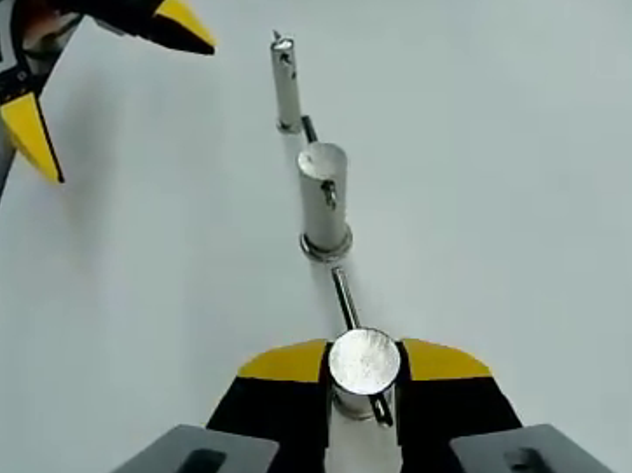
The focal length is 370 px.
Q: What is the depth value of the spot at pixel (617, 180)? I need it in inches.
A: 7.9
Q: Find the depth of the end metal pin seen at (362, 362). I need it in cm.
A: 10.2
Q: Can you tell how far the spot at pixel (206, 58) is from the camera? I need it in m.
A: 0.287
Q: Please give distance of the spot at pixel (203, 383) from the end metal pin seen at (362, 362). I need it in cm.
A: 9.4
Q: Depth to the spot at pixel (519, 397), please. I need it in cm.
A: 14.6
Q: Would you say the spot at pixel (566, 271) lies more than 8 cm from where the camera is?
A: Yes.
